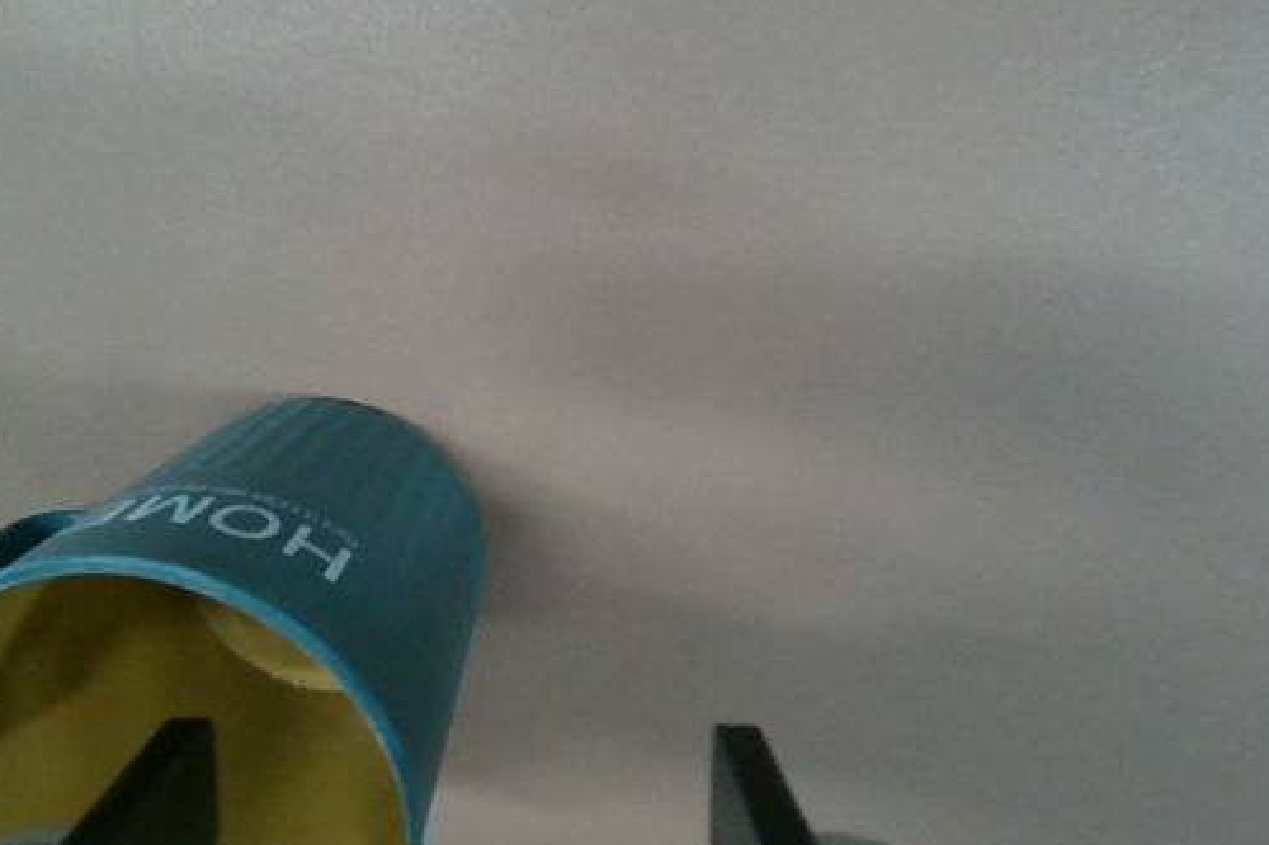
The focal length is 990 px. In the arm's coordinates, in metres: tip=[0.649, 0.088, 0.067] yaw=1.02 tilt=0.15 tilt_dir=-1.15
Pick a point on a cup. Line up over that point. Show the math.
Cup: pixel (280, 587)
Going straight down, the gripper lands at: (513, 578)
Gap right in the image ≈ -0.024 m
Gap up in the image ≈ 0.038 m
Image right, in the arm's axes = (cos(yaw), sin(yaw)) = (cos(1.02), sin(1.02)) = (0.523, 0.852)
Image up, in the arm's axes = (-sin(yaw), cos(yaw)) = (-0.852, 0.523)
Move = gap right * image right + gap up * image up = -0.024 * (0.523, 0.852) + 0.038 * (-0.852, 0.523) = (-0.045, -0.001) m
New position = tip + move = (0.649, 0.088) + (-0.045, -0.001) = (0.604, 0.087) m
Length of the move = sqrt((-0.045)^2 + (-0.001)^2) = 0.045 m
Lined up before moving (within 0.02 m)? 0.045 >= 0.02, so no
